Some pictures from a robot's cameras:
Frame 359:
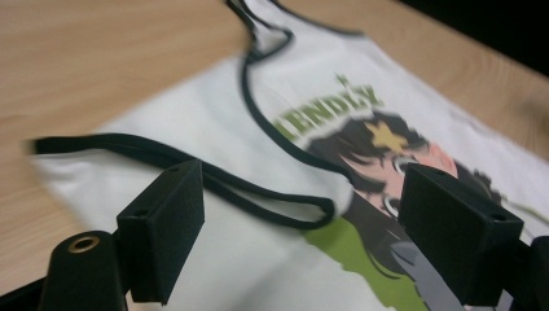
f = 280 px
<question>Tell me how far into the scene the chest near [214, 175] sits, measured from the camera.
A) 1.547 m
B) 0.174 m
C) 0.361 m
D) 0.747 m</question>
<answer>B</answer>
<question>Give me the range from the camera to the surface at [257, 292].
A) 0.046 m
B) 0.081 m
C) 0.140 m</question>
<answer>C</answer>
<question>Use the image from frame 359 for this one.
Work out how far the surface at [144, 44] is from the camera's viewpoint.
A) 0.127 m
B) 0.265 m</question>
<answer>B</answer>
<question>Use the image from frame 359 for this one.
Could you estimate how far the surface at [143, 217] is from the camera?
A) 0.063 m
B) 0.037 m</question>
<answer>A</answer>
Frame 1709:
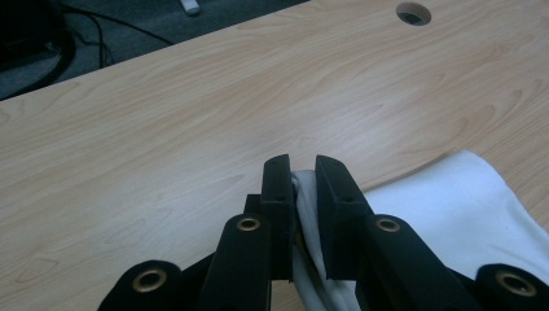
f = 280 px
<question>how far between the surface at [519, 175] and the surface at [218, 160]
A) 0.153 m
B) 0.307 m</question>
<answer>B</answer>
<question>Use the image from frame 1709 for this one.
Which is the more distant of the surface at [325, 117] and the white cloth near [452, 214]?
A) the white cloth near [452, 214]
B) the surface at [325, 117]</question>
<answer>B</answer>
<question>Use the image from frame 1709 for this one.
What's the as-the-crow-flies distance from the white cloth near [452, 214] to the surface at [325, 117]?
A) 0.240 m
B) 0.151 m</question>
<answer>B</answer>
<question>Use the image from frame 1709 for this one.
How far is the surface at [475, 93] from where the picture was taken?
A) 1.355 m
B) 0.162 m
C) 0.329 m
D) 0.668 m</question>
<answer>C</answer>
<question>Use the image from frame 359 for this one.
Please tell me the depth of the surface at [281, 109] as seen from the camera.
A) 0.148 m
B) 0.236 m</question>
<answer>B</answer>
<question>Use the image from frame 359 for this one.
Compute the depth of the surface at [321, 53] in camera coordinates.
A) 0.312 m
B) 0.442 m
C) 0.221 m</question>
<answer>A</answer>
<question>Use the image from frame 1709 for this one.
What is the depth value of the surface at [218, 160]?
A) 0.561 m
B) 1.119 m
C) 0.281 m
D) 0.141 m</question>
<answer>C</answer>
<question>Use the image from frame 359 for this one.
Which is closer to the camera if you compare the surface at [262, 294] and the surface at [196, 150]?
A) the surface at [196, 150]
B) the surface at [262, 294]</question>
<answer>B</answer>
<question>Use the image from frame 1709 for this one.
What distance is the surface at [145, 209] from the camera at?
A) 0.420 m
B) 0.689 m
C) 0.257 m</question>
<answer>C</answer>
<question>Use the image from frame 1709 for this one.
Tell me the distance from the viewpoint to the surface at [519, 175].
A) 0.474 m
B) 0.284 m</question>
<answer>B</answer>
